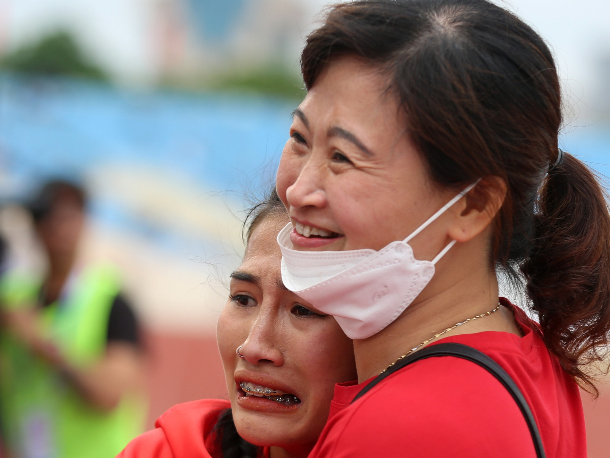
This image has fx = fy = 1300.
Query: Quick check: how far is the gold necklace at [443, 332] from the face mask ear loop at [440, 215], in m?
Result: That's roughly 0.079 m.
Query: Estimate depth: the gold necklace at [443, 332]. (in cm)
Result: 86.9 cm.
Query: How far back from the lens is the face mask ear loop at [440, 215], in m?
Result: I'd say 0.845 m.
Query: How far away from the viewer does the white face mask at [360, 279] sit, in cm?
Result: Close to 85.8 cm.
